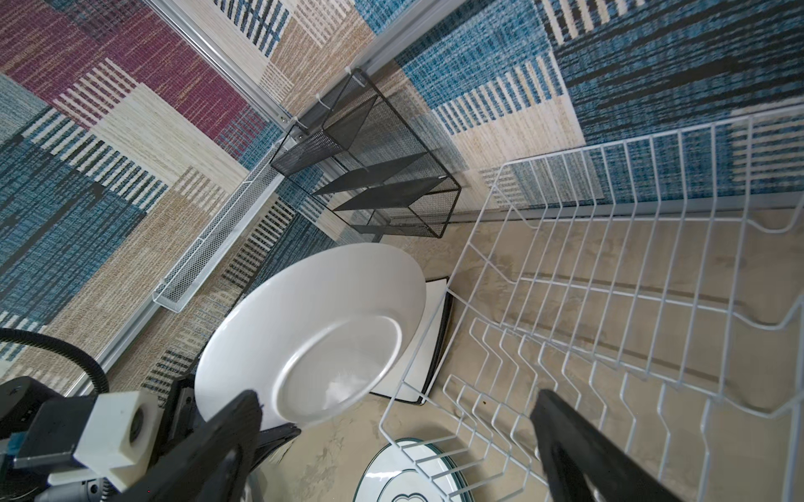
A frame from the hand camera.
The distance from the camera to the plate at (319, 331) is 19.2 cm.
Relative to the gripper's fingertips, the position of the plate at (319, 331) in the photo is higher.
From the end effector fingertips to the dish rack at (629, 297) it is 40.9 cm.
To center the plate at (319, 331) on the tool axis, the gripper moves 5.1 cm left and 4.7 cm down.
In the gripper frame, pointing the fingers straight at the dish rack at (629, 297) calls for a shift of 30.6 cm right and 13.2 cm down.
